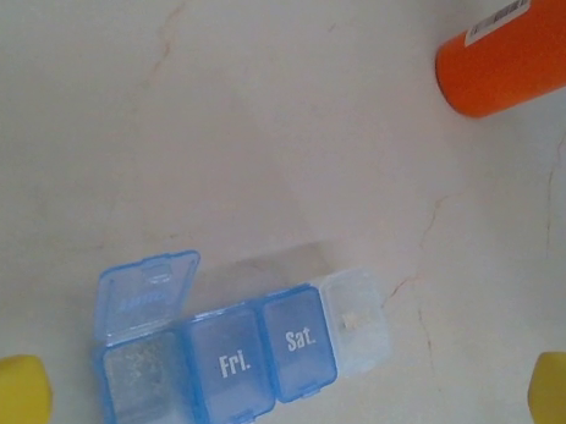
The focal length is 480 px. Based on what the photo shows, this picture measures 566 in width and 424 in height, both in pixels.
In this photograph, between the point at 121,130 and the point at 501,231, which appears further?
the point at 501,231

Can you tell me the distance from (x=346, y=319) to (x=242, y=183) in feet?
0.234

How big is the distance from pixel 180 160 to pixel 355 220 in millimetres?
90

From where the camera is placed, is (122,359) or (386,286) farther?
(386,286)

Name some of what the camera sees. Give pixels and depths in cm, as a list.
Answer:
- containers (237, 362): 16.9 cm
- table (135, 91): 18.9 cm

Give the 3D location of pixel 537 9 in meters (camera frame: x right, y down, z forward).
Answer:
(0.125, -0.100, 0.232)

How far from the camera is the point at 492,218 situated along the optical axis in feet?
0.948

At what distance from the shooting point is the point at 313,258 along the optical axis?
218mm

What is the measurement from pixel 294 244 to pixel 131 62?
0.334ft

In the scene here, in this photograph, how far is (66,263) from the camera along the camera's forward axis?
165 millimetres

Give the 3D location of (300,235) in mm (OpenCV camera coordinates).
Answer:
(8, 10, 216)

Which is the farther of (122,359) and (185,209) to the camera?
(185,209)

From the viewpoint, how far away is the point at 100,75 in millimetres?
183

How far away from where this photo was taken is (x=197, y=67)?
0.674 ft

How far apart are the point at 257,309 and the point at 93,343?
0.058 m

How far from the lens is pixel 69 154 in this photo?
172mm

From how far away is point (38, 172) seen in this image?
166 mm

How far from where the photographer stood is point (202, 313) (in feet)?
0.613
